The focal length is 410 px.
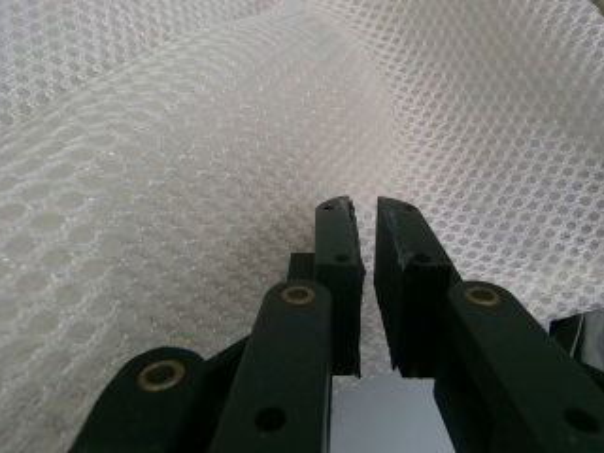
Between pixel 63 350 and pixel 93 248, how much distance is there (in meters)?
0.022

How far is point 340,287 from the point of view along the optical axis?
8.4 centimetres

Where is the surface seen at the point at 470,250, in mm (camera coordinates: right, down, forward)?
(65, 9, 155)

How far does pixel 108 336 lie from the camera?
9.0 centimetres

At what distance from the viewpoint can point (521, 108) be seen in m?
0.159

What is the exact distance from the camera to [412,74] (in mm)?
179

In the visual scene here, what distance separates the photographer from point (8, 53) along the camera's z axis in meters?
0.117

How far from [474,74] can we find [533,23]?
0.027m

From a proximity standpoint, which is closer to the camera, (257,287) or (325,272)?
(325,272)

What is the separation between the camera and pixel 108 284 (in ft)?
0.303

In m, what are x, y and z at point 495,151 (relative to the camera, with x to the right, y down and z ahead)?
(0.078, -0.030, 0.161)

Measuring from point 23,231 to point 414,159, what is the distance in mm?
136

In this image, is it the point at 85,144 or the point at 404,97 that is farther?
the point at 404,97

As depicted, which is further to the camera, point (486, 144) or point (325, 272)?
point (486, 144)

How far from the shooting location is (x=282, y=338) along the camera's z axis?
0.207 ft

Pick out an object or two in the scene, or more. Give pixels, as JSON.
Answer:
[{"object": "mesh", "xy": [157, 189]}]

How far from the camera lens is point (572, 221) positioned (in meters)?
0.147

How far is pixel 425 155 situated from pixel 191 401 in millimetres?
142
